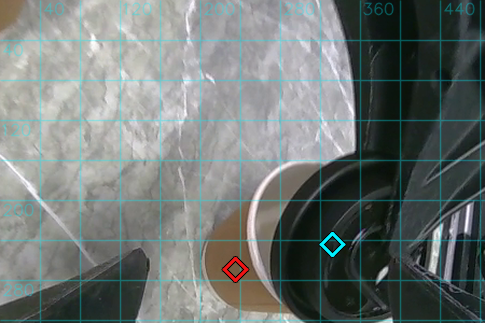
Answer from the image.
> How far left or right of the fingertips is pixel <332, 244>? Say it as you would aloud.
one inch right
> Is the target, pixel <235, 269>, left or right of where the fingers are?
left
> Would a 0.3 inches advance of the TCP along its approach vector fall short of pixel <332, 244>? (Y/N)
Y
